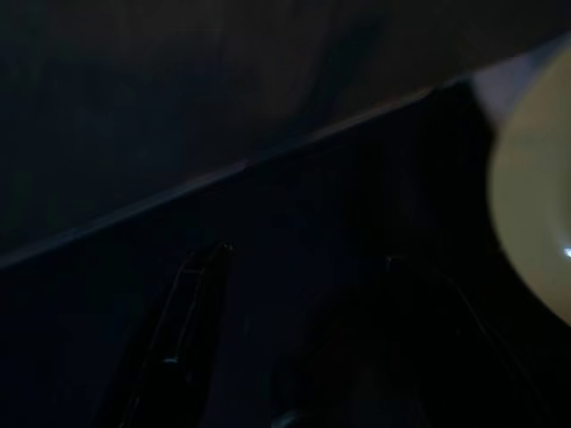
* **the spot at (284, 29) depth beyond the spot at (125, 27):** 2.6 inches
* **the spot at (495, 213) camera depth:** 10.9 inches
* **farther item, the spot at (169, 116) vs the spot at (540, 218):** The spot at (169, 116)
* **camera depth of the spot at (192, 275):** 3.2 inches
* **the spot at (61, 97) depth estimate:** 11.0 inches
* **distance from the spot at (540, 218) to the spot at (125, 27):** 12.9 inches
* **dist the spot at (284, 29) to the spot at (169, 116):** 5.6 inches
